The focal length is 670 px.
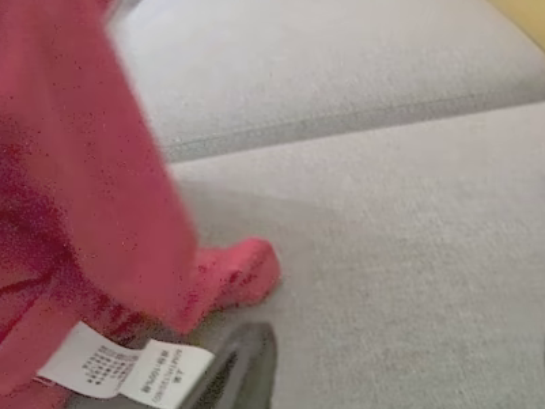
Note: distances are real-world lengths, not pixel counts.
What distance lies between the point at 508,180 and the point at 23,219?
225 millimetres

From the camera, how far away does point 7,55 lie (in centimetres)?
19.9

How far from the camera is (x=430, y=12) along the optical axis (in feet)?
2.492

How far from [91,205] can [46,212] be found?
0.014 metres

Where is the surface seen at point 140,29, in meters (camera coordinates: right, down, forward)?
(-0.162, -0.221, 0.932)

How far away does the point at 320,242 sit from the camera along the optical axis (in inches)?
12.19

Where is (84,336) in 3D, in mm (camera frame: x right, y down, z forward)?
(-62, 45, 236)

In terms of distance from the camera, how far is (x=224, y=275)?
0.267 meters

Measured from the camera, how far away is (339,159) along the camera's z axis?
0.409m

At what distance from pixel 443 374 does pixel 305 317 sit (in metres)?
0.063

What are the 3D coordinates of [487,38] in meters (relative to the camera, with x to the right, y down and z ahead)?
(0.217, -0.169, 0.672)

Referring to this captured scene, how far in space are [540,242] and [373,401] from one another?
114 millimetres

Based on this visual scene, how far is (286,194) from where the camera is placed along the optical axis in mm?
366

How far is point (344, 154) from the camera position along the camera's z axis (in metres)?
0.412

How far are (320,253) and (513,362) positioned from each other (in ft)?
0.360

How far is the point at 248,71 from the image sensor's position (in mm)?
684

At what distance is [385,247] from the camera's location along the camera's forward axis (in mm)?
294

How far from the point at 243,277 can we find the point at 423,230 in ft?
0.291
